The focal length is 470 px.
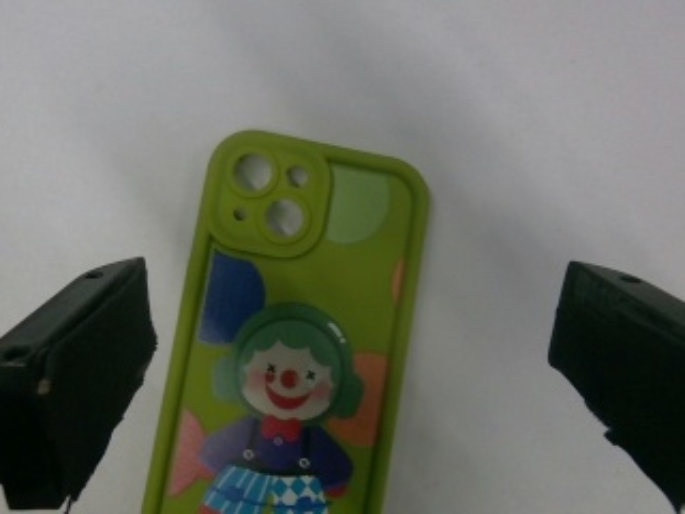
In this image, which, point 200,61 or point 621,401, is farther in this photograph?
point 200,61

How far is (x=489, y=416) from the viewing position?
0.17m

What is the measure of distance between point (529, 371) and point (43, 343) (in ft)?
0.54

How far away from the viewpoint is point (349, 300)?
0.15 metres

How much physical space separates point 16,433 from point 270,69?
145mm

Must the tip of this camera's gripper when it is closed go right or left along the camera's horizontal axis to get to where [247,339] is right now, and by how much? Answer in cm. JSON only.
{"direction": "left", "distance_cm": 3.0}

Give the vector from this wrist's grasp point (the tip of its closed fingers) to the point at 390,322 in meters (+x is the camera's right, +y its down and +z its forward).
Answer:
(0.016, 0.013, 0.043)

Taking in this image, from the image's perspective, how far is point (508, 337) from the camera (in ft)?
0.57

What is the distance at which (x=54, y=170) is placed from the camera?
5.98 inches

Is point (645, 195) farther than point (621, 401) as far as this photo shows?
Yes

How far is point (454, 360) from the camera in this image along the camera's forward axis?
171mm

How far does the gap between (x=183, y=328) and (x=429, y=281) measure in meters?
0.09

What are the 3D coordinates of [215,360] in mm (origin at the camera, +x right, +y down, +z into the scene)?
(-41, 33, 146)

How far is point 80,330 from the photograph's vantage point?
2.27 inches

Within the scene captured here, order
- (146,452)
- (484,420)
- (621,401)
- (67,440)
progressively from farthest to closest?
1. (484,420)
2. (146,452)
3. (621,401)
4. (67,440)

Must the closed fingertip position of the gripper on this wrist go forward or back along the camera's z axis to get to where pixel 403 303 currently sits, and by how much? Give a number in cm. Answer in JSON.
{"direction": "forward", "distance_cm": 4.4}

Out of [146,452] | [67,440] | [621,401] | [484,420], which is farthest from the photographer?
[484,420]

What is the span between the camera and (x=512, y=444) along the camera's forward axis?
0.567 ft

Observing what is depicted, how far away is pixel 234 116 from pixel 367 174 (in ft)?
0.17

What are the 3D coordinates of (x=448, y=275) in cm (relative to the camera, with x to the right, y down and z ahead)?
(3.8, 0.7, 17.2)

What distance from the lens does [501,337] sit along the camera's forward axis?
0.572ft

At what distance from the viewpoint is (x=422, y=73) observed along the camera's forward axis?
0.574 ft

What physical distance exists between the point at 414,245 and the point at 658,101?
0.386 ft

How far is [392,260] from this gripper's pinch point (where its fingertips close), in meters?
0.05

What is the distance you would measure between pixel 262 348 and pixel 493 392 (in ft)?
0.28

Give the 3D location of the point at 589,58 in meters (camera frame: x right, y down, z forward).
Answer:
(0.095, -0.076, 0.186)
